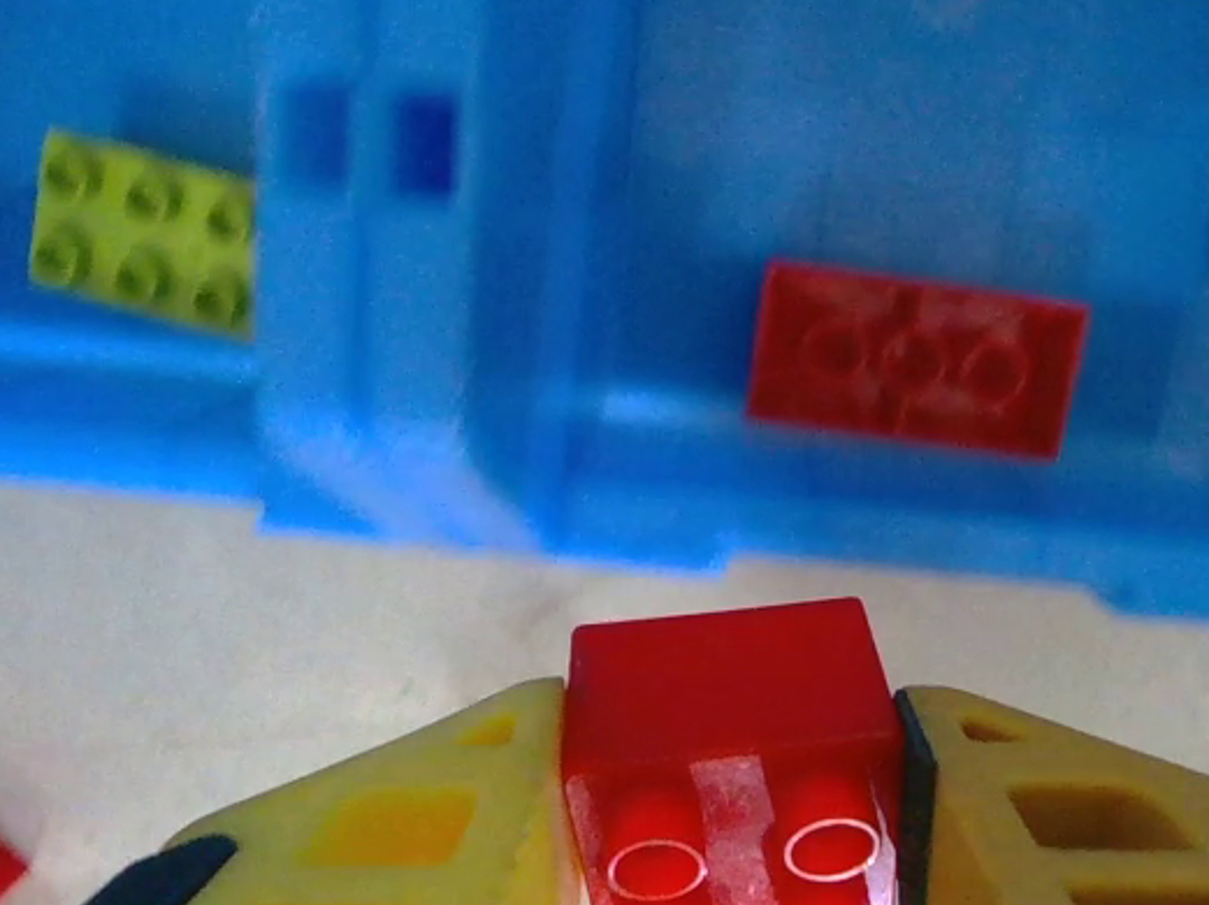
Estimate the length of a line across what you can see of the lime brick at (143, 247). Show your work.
Actual size ~ 3.3 cm
Edge pixels: (127, 315), (167, 155)
Apparent size = sqrt((167 - 127)**2 + (315 - 155)**2) = 165 px
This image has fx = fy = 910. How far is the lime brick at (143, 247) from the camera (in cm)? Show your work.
Distance = focal length * actual size / apparent size = 910 * 3.3 / 165 = 18.2 cm
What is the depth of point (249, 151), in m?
0.192
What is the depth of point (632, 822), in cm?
8.0
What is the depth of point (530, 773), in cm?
7.1
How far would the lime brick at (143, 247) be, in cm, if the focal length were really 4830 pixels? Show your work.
Distance = focal length * actual size / apparent size = 4830 * 3.3 / 165 = 96.6 cm
